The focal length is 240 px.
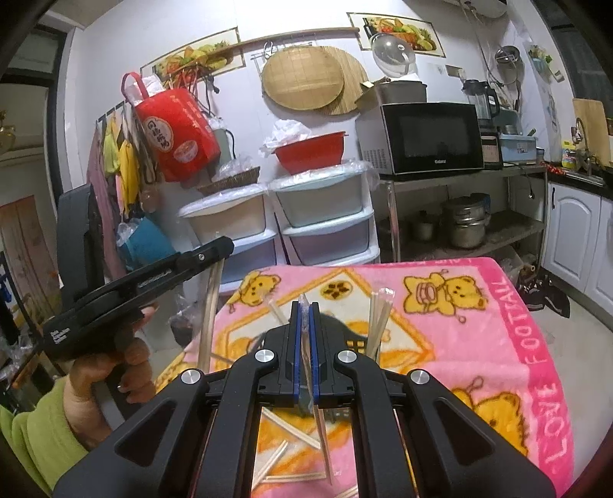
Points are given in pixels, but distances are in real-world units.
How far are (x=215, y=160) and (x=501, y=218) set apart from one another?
1.65m

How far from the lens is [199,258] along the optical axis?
0.17 meters

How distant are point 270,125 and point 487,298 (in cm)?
106.8

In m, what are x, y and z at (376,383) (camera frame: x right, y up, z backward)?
(0.023, -0.042, -0.065)

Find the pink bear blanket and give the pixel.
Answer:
(498,345)

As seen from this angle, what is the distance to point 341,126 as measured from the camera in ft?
3.29

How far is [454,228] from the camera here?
2.918 ft

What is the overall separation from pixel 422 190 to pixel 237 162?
95.0 cm

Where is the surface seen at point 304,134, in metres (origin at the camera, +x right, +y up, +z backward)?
(0.003, 0.485, -0.889)

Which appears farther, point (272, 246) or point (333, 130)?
point (333, 130)

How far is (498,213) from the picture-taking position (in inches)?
46.18

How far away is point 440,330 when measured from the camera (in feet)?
1.27

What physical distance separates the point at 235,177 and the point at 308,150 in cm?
28.0

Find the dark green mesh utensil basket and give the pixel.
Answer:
[354,343]

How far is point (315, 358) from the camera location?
0.08 metres

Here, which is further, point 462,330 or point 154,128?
point 154,128

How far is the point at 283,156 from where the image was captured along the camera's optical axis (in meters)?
0.79

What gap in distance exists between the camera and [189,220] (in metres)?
0.82

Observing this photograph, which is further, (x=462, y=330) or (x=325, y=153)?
(x=325, y=153)
